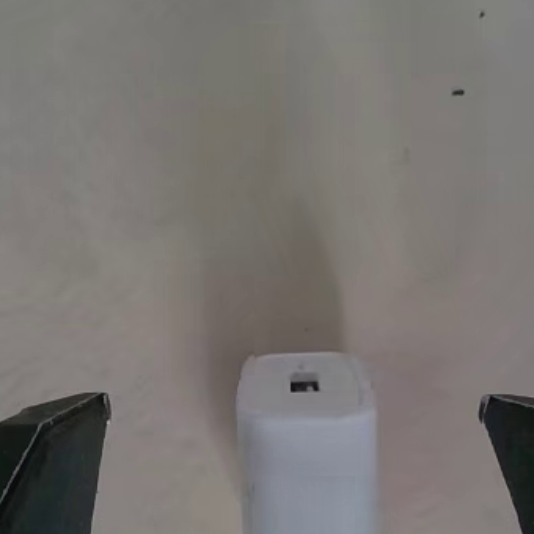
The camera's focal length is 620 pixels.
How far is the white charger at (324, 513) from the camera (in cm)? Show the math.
True size ~ 2.2 cm
Endpoints: (244, 513), (376, 513)
Size in the image = 376 - 244 = 132 px
Distance = focal length * true size / size in the image = 620 * 2.2 / 132 = 10.3 cm
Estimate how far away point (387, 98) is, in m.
0.116
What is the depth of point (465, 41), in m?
0.112
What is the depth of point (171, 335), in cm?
13.1
